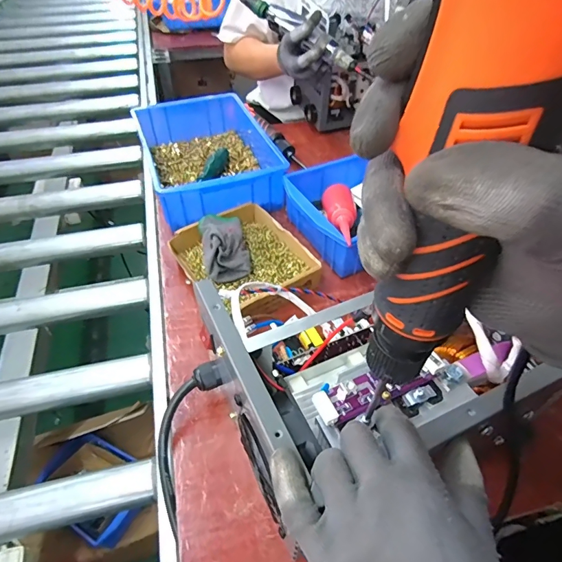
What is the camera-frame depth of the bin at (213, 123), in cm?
71.9
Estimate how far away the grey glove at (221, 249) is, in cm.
56.2
